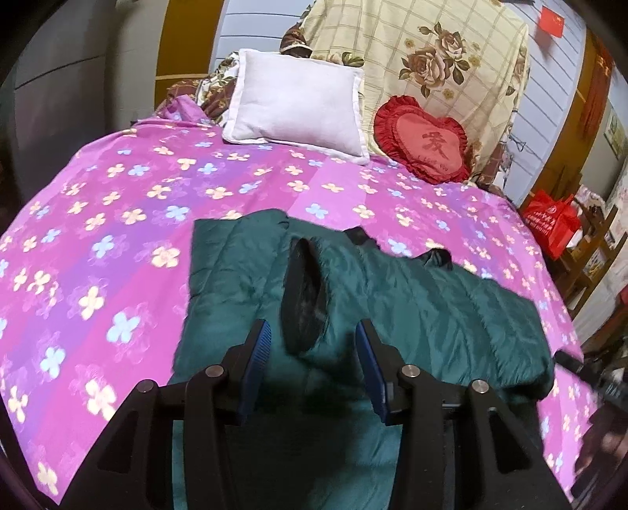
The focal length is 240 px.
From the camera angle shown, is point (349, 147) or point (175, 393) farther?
point (349, 147)

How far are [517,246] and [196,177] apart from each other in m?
0.878

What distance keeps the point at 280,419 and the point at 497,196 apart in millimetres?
1114

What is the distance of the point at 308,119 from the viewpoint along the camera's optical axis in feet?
1.831

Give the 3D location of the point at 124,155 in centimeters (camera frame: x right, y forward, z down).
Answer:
(-40.3, 35.3, -22.9)

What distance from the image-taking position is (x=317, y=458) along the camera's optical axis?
0.127 metres

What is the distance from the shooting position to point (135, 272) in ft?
0.725

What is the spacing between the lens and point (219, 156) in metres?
0.451

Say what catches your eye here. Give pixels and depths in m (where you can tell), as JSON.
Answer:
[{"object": "red heart cushion", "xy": [424, 141], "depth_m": 0.750}, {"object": "red bag", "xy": [554, 220]}, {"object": "white pillow", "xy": [298, 102], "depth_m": 0.543}, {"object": "dark green quilted jacket", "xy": [412, 298], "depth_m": 0.192}, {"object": "pink flowered bedspread", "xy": [118, 220], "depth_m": 0.264}, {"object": "floral quilt", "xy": [432, 51]}]

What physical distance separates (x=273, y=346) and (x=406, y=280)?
12.9cm

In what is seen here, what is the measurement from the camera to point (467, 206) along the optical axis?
0.653m

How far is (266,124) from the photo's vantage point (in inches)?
20.86

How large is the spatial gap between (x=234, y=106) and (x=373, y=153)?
1.603 feet

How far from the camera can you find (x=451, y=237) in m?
0.454

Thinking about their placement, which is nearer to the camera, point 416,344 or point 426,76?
point 416,344

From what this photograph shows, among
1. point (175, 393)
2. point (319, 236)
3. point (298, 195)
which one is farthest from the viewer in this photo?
point (298, 195)

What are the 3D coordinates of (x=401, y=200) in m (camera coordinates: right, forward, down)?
(0.195, 0.504, -0.141)

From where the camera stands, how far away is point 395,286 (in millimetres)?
197
